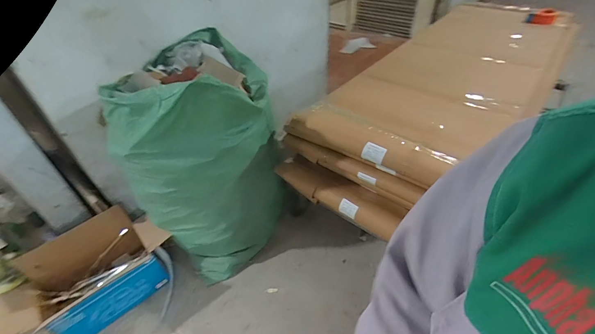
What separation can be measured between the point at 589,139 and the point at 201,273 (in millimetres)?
1559

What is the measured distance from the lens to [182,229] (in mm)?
1349

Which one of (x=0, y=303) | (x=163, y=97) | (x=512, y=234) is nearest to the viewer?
(x=512, y=234)

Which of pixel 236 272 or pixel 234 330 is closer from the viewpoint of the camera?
pixel 234 330

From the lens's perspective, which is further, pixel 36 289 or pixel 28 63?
pixel 36 289

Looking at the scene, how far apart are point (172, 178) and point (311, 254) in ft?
2.707

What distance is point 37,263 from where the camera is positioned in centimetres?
130.8

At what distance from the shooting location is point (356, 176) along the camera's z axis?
1.221 m

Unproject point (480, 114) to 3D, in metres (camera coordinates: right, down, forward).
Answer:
(0.799, -0.230, 1.326)

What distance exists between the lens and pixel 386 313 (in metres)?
0.374

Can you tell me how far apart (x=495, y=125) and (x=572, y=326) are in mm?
1379

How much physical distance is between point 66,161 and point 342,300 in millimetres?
1468

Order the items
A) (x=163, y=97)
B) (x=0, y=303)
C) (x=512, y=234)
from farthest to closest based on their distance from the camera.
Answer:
(x=0, y=303), (x=163, y=97), (x=512, y=234)

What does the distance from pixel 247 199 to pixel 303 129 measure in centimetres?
43.9

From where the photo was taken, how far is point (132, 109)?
93.2 centimetres

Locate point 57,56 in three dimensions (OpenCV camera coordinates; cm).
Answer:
(-88.4, -40.8, 111.6)

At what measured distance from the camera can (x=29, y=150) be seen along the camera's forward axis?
1.196 metres

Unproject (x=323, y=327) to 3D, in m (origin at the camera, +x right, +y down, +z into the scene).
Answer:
(0.116, 0.704, 1.333)

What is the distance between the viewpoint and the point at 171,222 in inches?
52.10

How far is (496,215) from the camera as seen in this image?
19.5 centimetres

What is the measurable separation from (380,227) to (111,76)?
4.051 feet

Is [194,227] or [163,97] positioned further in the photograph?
[194,227]

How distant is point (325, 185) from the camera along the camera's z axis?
1362 millimetres
